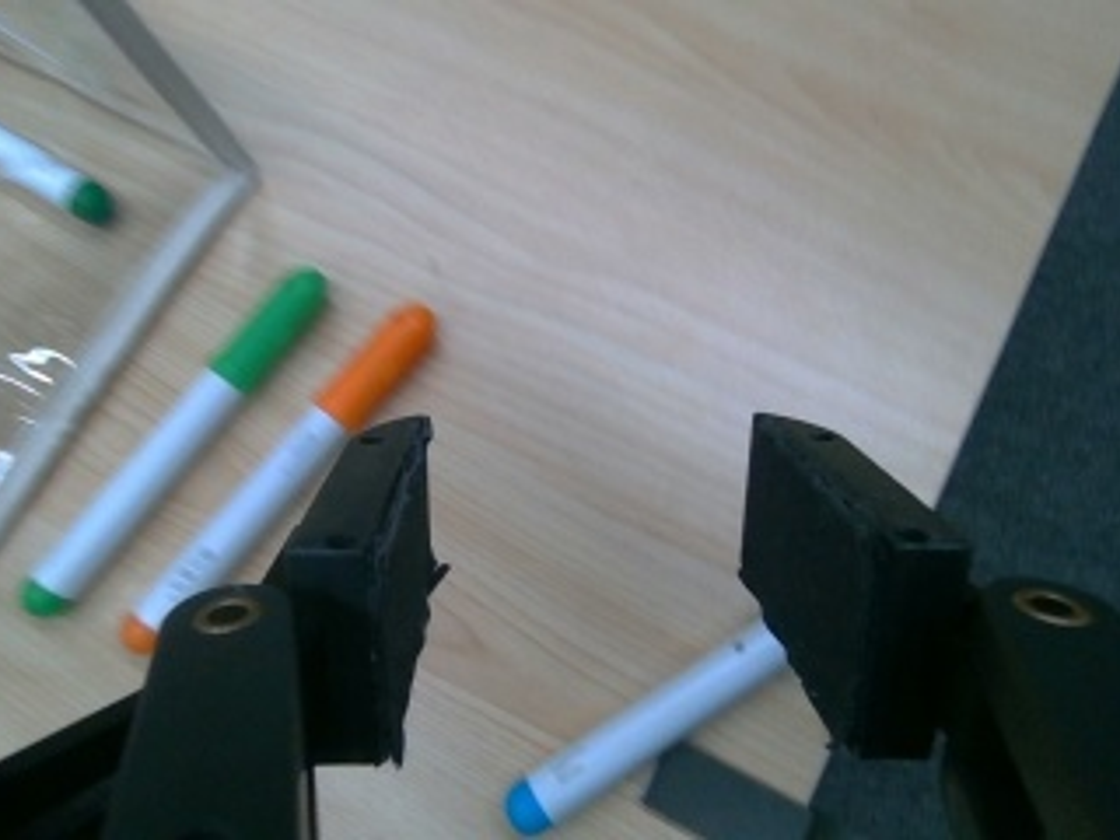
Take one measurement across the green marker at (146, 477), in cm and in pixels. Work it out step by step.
Actual size ≈ 13.6 cm
Edge pixels: (32, 613), (319, 274)
Size in the image = √((319 - 32)² + (613 - 274)²) = 444 px
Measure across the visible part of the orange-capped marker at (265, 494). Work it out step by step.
Actual size ≈ 13.4 cm
Edge pixels: (128, 647), (428, 314)
Size in the image = √((428 - 128)² + (647 - 314)²) = 448 px
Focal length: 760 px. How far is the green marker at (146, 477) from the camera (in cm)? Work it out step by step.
Depth = focal length × actual size / size in the image = 760 × 13.6 / 444 = 23.3 cm
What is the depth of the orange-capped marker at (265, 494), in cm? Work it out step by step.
Depth = focal length × actual size / size in the image = 760 × 13.4 / 448 = 22.7 cm
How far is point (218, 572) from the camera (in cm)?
22.6
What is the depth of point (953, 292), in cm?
25.9
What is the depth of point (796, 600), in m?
0.087
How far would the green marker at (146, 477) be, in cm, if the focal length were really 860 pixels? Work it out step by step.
Depth = focal length × actual size / size in the image = 860 × 13.6 / 444 = 26.3 cm
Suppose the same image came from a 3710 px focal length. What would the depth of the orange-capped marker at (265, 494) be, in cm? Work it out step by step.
Depth = focal length × actual size / size in the image = 3710 × 13.4 / 448 = 111.0 cm
